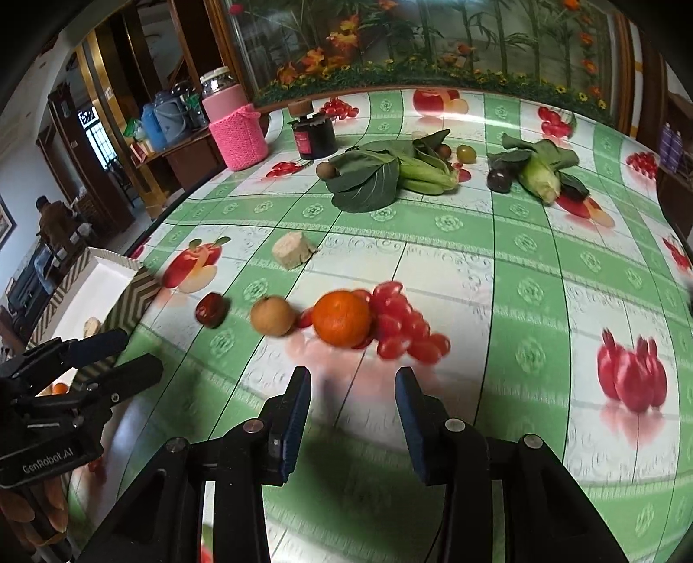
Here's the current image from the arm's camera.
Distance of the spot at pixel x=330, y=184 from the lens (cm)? 26.7 cm
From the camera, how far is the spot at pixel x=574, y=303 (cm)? 13.9 cm
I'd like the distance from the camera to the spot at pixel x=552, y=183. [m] 0.186 m
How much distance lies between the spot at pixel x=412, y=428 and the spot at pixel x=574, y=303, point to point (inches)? 6.1 in
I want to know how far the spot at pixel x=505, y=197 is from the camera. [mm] 219 mm
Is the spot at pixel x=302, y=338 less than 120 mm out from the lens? no
